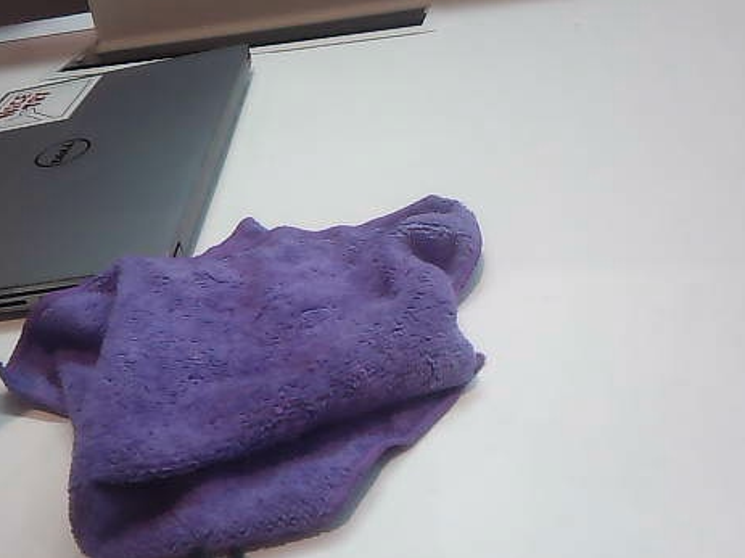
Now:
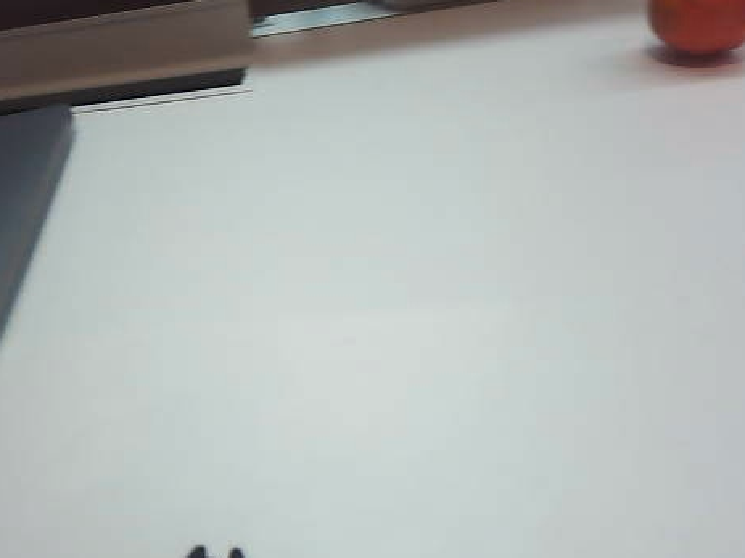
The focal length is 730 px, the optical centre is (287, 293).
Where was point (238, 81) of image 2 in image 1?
[420, 21]
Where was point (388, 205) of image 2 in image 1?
[591, 152]
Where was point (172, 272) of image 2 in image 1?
[352, 214]
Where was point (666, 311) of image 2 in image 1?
out of view
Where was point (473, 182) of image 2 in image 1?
[694, 131]
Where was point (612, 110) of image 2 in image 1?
out of view
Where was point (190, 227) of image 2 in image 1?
[370, 169]
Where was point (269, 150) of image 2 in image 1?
[454, 92]
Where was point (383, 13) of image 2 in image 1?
out of view
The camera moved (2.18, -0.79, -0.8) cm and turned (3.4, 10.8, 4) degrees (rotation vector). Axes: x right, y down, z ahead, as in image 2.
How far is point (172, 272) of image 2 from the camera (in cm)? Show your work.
In image 1: (352, 214)
Lens distortion: small
With the camera's turn undone = (352, 214) rotated by (-3.4, -10.8, -4) degrees = (210, 258)
Disparity in x = 210 - 172 = 38 px
Pixels from centre = 210 - 287 = -77 px
Depth = (focal length × move right - pixels from centre × move ahead) / disparity = (730 × 2.18 - (-77) × (-0.8)) / 38 = (1591.4 - 61.6) / 38 = 1529.8 / 38 = 40.3 cm
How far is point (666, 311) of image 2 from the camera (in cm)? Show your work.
In image 1: out of view, so can't triangulate
Depth ≈ 31.5 cm
